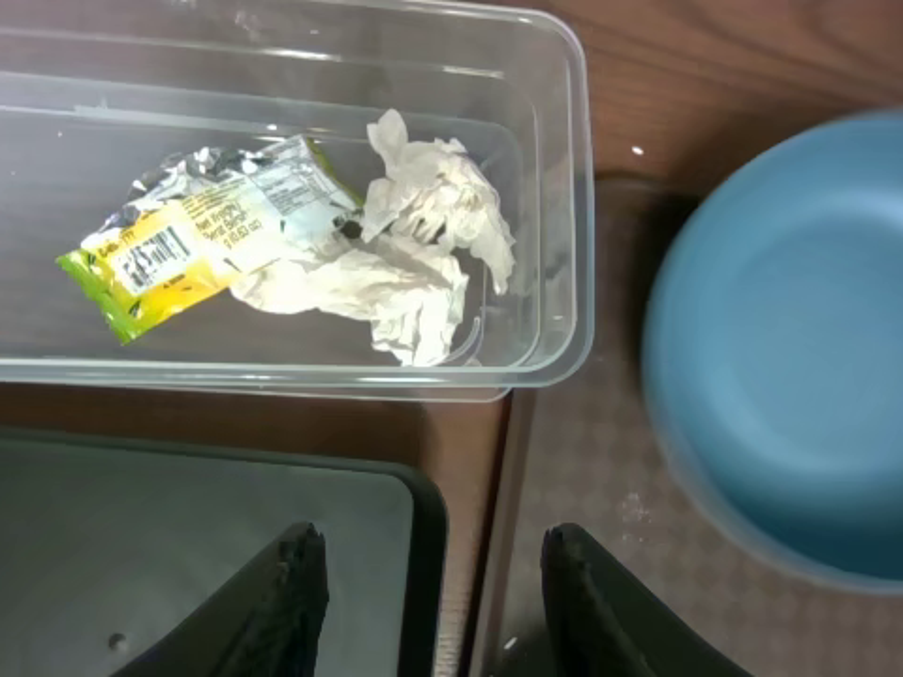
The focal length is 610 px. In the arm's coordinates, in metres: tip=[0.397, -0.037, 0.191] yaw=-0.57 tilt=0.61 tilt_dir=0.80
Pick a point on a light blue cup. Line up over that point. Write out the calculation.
Light blue cup: pixel (838, 322)
Spot straight below the gripper: (369, 466)
Gap right in the picture ≈ 0.242 m
Gap up in the picture ≈ 0.076 m
Picture right, in the arm's axes = (cos(yaw), sin(yaw)) = (cos(-0.57), sin(-0.57)) = (0.842, -0.540)
Picture up, in the arm's axes = (-sin(yaw), cos(yaw)) = (0.540, 0.842)
Move = gap right × picture right + gap up × picture up = 0.242 × (0.842, -0.540) + 0.076 × (0.540, 0.842) = (0.245, -0.067) m
New position = tip + move = (0.397, -0.037) + (0.245, -0.067) = (0.642, -0.104) m
Distance to move = √(0.245² + (-0.067)²) = 0.254 m
Lined up already (within 0.02 m)? 0.254 ≥ 0.02, so no
